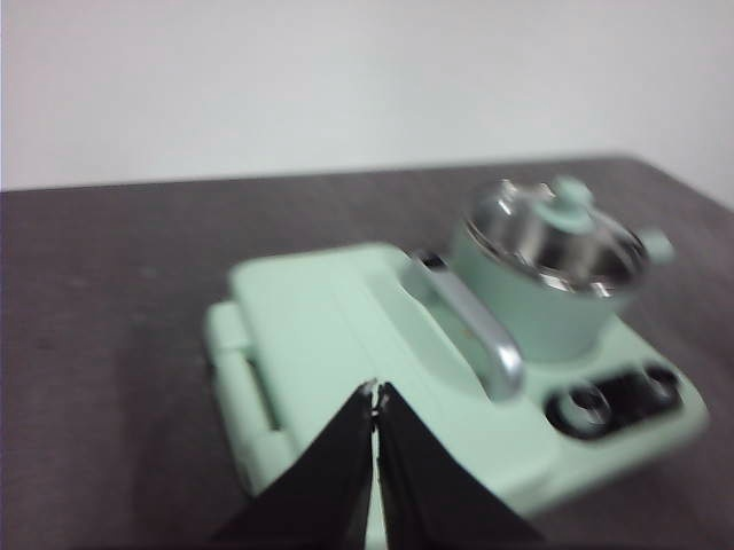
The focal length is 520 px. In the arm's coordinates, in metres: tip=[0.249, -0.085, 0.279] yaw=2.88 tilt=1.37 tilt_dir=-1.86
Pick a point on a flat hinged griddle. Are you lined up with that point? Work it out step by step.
Flat hinged griddle: pixel (334, 332)
Spot straight below the gripper: below the picture
Error right in the picture: about -0.014 m
Error up in the picture: about 0.217 m
Picture right, in the arm's axes = (cos(yaw), sin(yaw)) = (cos(2.88), sin(2.88)) = (-0.966, 0.259)
Picture up, in the arm's axes = (-sin(yaw), cos(yaw)) = (-0.259, -0.966)
Move = error right * picture right + error up * picture up = -0.014 * (-0.966, 0.259) + 0.217 * (-0.259, -0.966) = (-0.043, -0.213) m
Target = tip + move = (0.249, -0.085) + (-0.043, -0.213) = (0.206, -0.298) m
Distance to move = sqrt((-0.043)^2 + (-0.213)^2) = 0.217 m
Lined up (within 0.02 m)? 0.217 >= 0.02, so no
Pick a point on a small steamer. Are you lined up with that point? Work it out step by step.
Small steamer: pixel (539, 300)
Spot straight below the gripper: below the picture
Error right in the picture: about 0.140 m
Error up in the picture: about 0.238 m
Picture right, in the arm's axes = (cos(yaw), sin(yaw)) = (cos(2.88), sin(2.88)) = (-0.966, 0.259)
Picture up, in the arm's axes = (-sin(yaw), cos(yaw)) = (-0.259, -0.966)
Move = error right * picture right + error up * picture up = 0.140 * (-0.966, 0.259) + 0.238 * (-0.259, -0.966) = (-0.197, -0.194) m
Target = tip + move = (0.249, -0.085) + (-0.197, -0.194) = (0.052, -0.279) m
Distance to move = sqrt((-0.197)^2 + (-0.194)^2) = 0.276 m
Lined up (within 0.02 m)? 0.276 >= 0.02, so no
